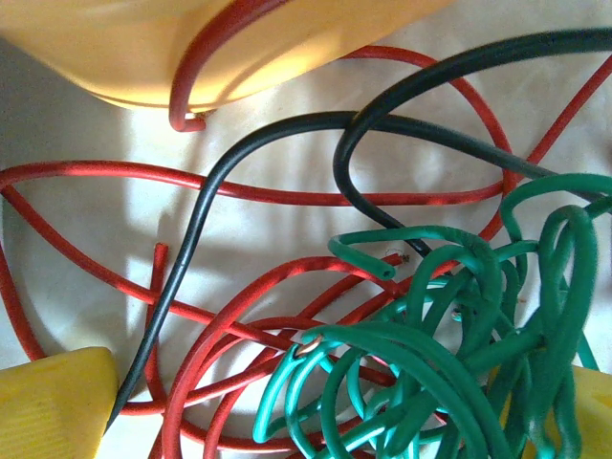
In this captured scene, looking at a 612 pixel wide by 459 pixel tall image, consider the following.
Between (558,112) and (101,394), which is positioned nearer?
(101,394)

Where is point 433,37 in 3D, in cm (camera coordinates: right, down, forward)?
(3.9, -5.7, 10.8)

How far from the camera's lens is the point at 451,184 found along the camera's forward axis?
106 mm

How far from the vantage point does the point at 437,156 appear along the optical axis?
106mm

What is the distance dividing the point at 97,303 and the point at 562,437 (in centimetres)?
10.9

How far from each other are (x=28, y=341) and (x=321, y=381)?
0.253 feet

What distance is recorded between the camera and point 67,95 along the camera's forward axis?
102 mm

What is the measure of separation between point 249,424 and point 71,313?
5.6cm

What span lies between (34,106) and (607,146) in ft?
0.54

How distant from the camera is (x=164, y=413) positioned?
0.291ft

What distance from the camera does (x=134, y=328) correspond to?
99 mm

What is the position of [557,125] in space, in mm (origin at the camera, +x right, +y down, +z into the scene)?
(74, -31, 107)

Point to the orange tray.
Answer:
(143, 47)

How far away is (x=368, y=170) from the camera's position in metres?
0.10

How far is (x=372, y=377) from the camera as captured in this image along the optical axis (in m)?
0.10

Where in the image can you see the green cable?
(430,372)

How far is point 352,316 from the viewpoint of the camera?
99 millimetres
